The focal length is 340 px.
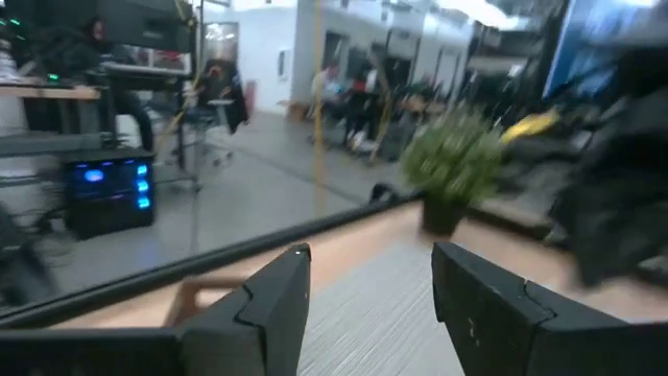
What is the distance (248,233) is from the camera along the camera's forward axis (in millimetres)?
2341

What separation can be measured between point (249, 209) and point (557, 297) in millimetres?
2772

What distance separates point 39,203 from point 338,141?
3537 millimetres

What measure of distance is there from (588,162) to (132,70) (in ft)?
9.149

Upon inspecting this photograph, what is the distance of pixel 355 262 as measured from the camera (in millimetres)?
512

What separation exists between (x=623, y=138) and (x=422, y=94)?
494.6cm

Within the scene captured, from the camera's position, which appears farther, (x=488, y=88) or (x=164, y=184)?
(x=488, y=88)

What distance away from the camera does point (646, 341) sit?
4.0cm

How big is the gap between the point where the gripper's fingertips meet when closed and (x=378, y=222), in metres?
0.566

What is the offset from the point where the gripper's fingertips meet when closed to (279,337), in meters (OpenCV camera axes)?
(-0.022, 0.012, -0.039)

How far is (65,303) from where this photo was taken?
32.8 cm

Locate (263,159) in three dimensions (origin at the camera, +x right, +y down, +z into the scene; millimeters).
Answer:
(-908, -398, 4196)

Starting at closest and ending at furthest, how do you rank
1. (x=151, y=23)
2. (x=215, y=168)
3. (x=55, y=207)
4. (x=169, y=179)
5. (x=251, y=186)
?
(x=55, y=207) → (x=151, y=23) → (x=169, y=179) → (x=251, y=186) → (x=215, y=168)

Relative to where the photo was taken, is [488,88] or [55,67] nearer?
[55,67]

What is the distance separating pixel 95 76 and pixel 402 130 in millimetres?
3732

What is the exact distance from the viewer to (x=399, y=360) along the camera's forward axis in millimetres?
338

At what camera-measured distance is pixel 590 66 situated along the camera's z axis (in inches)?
10.93

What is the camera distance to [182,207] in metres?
2.586

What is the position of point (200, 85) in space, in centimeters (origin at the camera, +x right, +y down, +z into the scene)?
(-138.3, -108.1, 342.3)

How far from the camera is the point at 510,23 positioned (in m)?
4.202

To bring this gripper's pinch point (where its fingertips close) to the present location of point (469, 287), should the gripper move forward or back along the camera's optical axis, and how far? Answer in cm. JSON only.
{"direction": "back", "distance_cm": 2.9}

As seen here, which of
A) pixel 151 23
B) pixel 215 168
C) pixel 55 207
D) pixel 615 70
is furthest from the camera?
pixel 215 168

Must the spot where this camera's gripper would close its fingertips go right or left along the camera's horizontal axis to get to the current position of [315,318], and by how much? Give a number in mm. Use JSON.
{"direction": "left", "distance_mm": 34}

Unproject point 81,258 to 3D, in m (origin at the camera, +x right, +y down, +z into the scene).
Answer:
(-1.377, 0.362, 1.806)

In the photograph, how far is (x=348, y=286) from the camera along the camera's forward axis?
44.9 cm

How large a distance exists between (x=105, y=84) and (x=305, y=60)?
3480 millimetres
